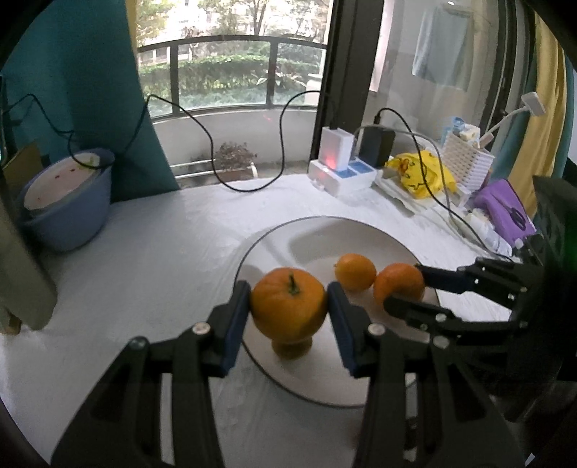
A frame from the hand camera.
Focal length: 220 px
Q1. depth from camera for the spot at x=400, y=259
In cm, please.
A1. approx. 19.9 cm

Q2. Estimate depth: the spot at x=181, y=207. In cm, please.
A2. approx. 25.8 cm

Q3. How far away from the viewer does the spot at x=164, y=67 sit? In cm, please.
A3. approx. 106.8 cm

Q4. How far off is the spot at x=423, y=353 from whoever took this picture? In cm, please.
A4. approx. 6.4 cm

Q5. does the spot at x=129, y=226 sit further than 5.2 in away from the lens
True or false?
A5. true

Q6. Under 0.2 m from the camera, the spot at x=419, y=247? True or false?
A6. false

